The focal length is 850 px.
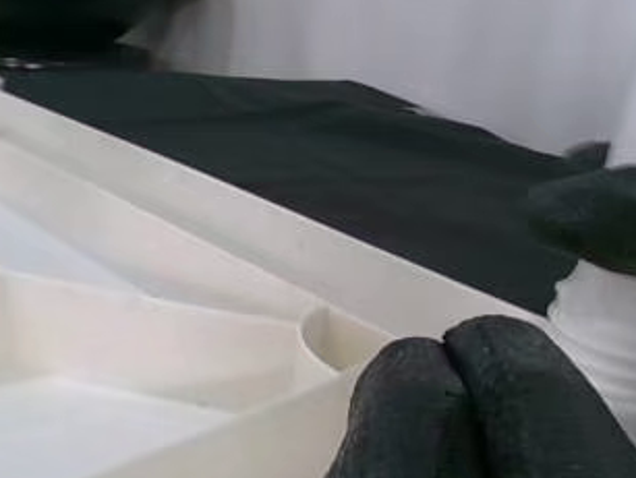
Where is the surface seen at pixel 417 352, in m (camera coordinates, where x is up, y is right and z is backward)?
(-0.013, 0.011, -0.093)

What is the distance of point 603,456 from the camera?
6.5 centimetres

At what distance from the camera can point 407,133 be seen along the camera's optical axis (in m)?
0.823

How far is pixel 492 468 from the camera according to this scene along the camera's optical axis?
6.8 cm

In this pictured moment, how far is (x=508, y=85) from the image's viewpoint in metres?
0.847

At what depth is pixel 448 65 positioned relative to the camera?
0.900m

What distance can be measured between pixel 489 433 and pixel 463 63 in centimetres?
85.1

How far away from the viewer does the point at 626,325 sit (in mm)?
211

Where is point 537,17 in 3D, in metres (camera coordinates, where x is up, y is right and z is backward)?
(0.218, 0.217, -0.823)

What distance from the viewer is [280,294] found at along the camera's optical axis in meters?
0.216

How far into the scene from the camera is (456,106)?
2.931 feet

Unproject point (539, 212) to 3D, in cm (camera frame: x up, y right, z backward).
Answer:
(0.7, 5.8, -21.7)

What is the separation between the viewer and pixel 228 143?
766mm
